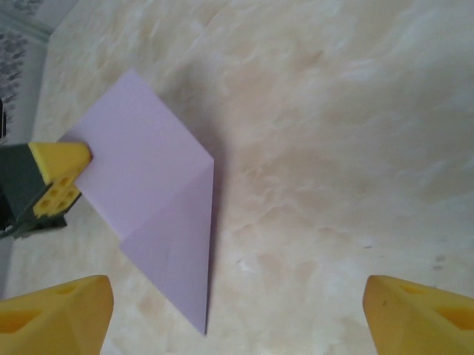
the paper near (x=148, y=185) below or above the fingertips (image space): Above.
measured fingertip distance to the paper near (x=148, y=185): 0.151 m.
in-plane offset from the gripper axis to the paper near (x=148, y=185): 0.068 m to the left and 0.028 m down.
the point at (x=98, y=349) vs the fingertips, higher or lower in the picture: Lower.
